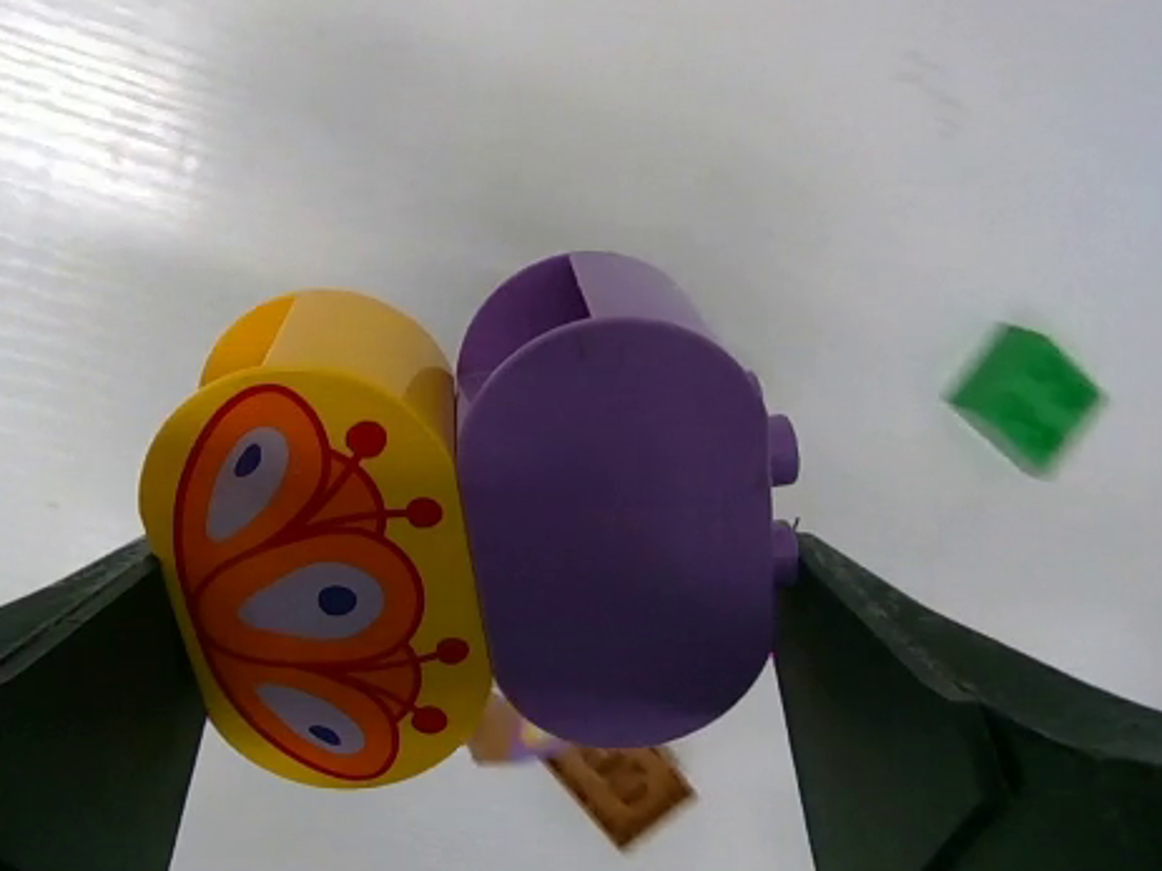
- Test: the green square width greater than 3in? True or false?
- false
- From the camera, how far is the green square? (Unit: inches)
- Maybe 12.0in.
